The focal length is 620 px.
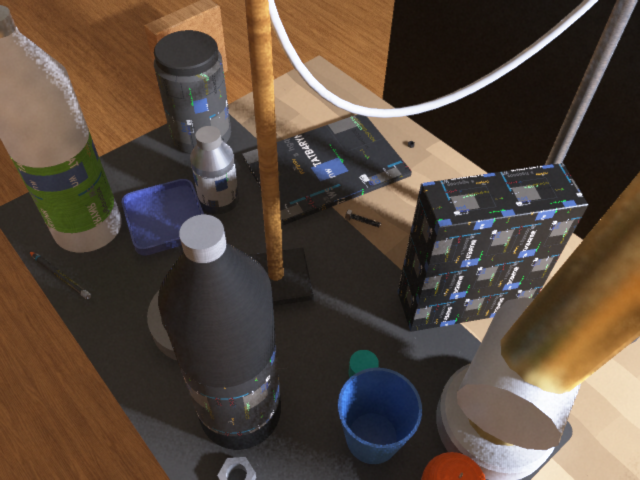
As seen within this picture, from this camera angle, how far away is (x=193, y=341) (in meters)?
0.46

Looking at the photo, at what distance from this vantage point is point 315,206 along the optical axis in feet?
2.73

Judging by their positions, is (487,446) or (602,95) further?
(602,95)

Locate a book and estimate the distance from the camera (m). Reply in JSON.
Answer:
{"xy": [331, 166], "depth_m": 0.876}

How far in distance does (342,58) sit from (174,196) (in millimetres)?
1531

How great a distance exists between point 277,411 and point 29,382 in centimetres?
105.7

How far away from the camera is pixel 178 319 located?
0.46 metres

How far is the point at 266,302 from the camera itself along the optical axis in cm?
47.7

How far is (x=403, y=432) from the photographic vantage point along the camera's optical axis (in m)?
0.63

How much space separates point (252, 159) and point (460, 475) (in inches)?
19.96

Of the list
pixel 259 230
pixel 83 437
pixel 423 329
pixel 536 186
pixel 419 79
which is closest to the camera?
pixel 536 186

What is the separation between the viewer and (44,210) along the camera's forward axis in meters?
0.73

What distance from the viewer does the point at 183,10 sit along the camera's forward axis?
1950 mm

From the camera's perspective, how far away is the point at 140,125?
6.569 ft

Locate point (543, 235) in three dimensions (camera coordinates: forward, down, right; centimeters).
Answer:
(62.0, -0.4, 22.3)

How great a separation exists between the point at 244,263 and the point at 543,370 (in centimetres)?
24.6

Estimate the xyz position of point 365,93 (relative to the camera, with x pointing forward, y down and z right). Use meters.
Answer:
(0.989, -0.233, 0.072)

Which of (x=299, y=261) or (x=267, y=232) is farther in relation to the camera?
(x=299, y=261)
